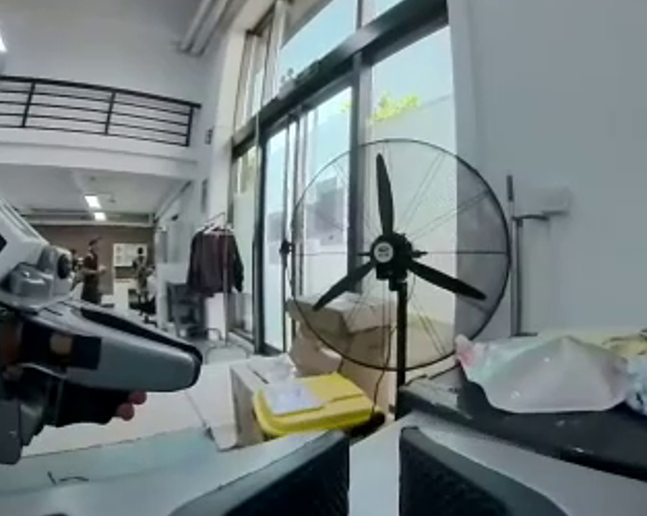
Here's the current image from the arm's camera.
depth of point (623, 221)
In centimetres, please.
approximately 64.5 centimetres
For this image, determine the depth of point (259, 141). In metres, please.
approximately 3.417 metres
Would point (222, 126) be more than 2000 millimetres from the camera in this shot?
yes
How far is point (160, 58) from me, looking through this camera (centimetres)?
approximately 429.9 centimetres
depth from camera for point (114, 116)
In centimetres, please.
approximately 403.9 centimetres
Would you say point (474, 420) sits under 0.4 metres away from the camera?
yes
